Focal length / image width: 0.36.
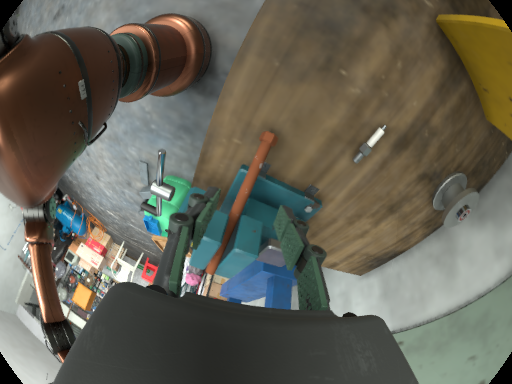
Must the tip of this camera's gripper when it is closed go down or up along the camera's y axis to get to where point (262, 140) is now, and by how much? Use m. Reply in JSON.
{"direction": "up", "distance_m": 0.094}

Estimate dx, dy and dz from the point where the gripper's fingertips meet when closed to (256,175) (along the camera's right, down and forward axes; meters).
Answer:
(0.008, -0.045, 0.084)

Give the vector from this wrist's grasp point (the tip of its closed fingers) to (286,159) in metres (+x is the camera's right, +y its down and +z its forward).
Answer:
(0.057, -0.075, 0.122)

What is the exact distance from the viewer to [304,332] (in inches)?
1.46

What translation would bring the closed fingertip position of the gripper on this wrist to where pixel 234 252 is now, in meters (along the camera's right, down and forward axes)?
(-0.019, 0.053, 0.050)

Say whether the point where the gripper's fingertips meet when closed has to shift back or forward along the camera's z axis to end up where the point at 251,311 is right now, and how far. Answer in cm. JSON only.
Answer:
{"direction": "back", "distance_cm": 12.3}

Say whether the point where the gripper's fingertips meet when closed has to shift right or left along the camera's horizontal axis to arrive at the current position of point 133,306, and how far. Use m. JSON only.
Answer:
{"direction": "left", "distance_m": 0.021}

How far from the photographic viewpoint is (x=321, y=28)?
14.7cm

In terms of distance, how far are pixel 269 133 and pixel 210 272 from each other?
0.23 m

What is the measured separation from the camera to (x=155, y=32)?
445 millimetres

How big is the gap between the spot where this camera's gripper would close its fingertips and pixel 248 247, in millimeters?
74

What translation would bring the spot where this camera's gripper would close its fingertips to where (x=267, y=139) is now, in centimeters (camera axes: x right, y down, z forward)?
(2.3, -9.5, 7.5)

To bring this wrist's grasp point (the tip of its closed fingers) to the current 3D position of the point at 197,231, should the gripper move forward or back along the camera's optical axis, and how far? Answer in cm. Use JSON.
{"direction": "back", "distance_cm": 5.6}

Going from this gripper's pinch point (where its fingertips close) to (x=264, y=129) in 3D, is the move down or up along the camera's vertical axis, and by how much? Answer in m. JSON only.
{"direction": "up", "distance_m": 0.115}

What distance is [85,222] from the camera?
105.41 inches

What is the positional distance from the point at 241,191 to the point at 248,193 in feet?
0.03

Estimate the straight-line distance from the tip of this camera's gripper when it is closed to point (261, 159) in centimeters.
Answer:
10.6

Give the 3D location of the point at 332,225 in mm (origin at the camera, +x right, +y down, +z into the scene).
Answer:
(177, 77, 390)

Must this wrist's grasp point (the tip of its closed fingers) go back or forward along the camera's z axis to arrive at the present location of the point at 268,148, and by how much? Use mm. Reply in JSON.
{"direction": "forward", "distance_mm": 81}
